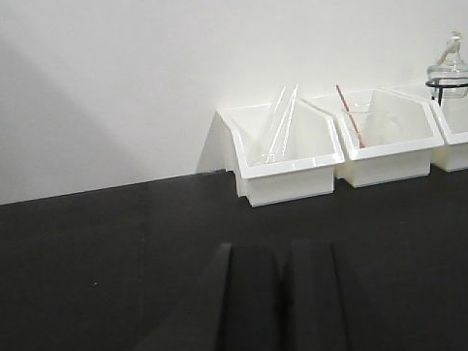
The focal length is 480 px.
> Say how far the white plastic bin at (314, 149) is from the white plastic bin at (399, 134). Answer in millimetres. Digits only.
155
